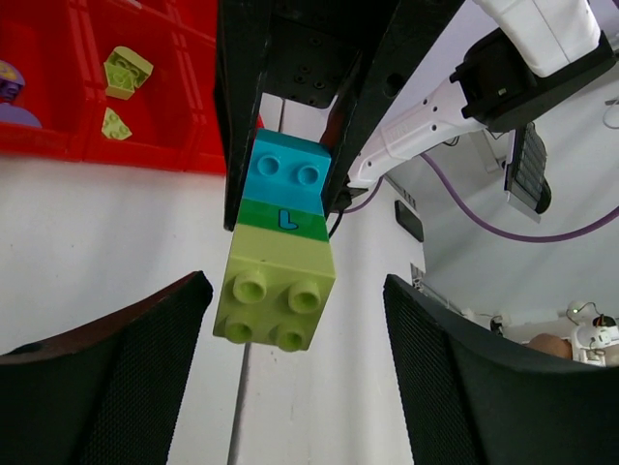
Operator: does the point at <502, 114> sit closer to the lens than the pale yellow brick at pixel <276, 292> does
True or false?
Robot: false
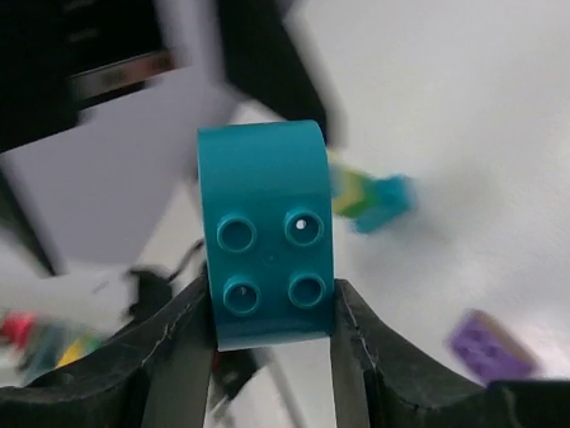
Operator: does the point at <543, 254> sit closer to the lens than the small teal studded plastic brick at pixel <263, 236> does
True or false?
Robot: false
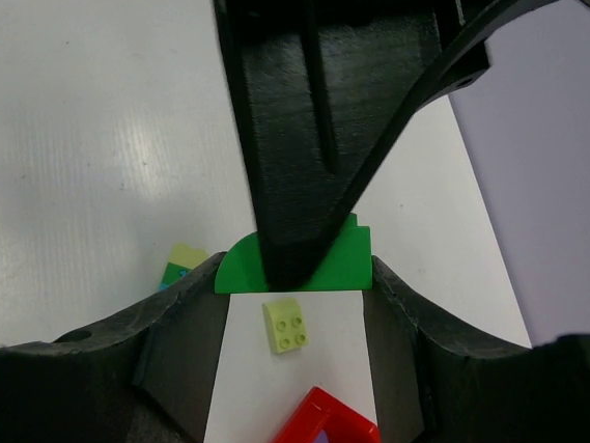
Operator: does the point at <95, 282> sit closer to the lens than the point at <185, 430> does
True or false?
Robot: false
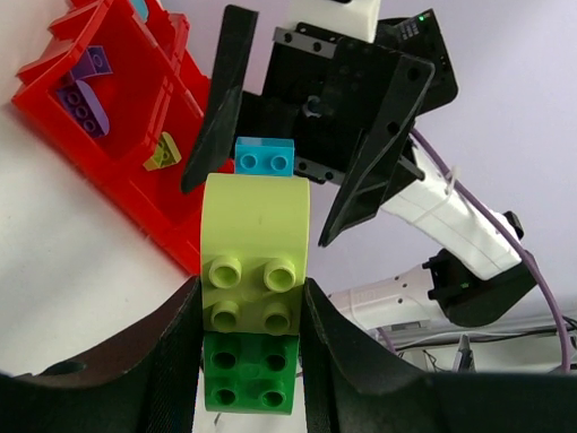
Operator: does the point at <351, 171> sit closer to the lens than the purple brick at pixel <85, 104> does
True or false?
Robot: true
